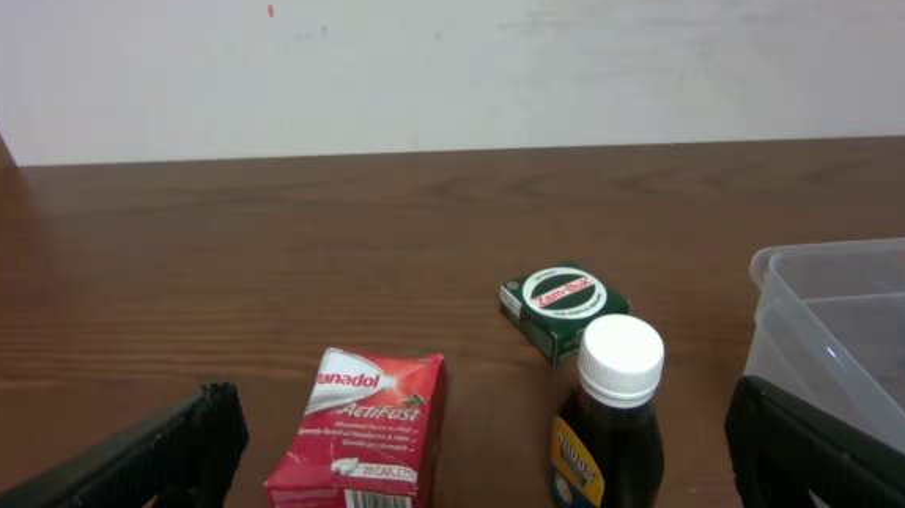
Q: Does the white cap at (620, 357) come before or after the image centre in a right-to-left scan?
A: Before
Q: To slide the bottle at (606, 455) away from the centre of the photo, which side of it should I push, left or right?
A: Left
